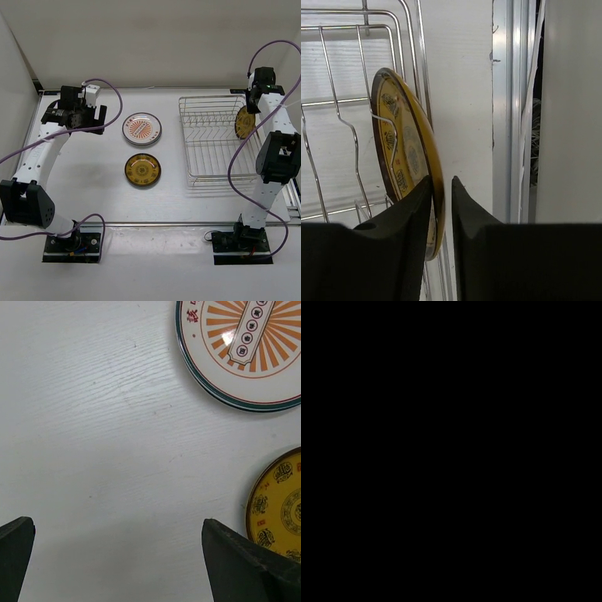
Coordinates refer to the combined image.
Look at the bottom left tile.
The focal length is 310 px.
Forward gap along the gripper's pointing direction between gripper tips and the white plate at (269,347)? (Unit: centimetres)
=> 22.3 centimetres
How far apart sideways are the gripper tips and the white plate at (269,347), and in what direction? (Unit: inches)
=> Right 5.8 inches
